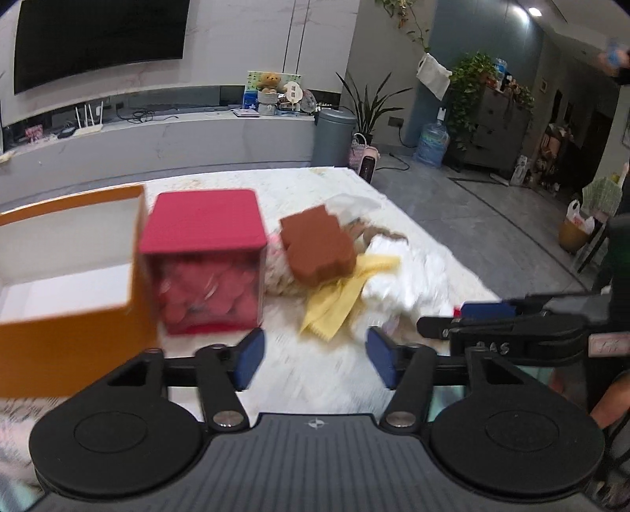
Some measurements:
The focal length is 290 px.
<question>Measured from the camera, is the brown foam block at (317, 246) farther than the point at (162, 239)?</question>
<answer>yes</answer>
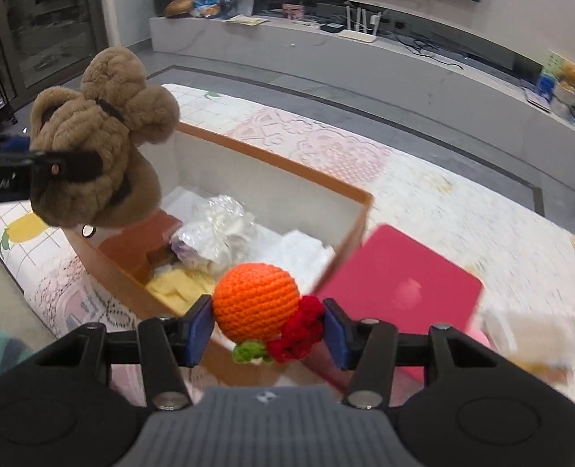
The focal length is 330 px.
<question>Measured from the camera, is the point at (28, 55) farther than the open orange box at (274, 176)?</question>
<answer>yes</answer>
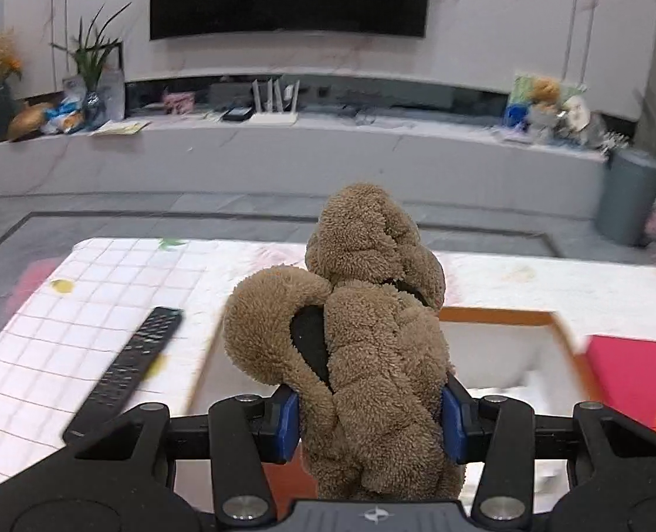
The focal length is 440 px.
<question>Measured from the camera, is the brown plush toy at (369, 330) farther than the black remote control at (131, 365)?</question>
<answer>no</answer>
